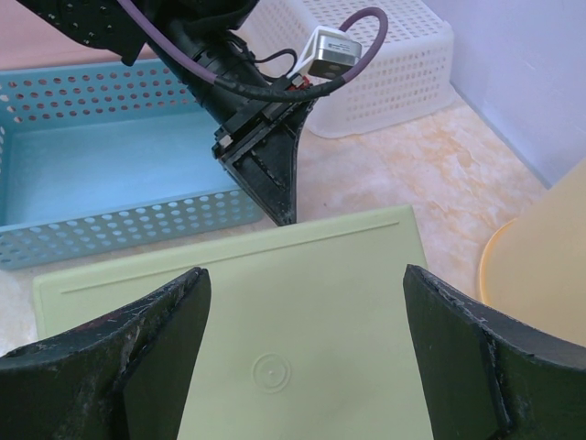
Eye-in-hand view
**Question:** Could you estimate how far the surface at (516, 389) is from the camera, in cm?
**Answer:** 6.6 cm or so.

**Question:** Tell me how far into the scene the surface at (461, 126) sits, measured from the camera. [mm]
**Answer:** 584 mm from the camera.

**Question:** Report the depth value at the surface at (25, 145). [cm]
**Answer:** Approximately 49.6 cm.

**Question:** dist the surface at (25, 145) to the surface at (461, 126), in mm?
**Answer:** roughly 587 mm

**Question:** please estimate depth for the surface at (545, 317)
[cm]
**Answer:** It's 34.4 cm away.

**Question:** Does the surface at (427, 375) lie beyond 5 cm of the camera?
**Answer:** Yes

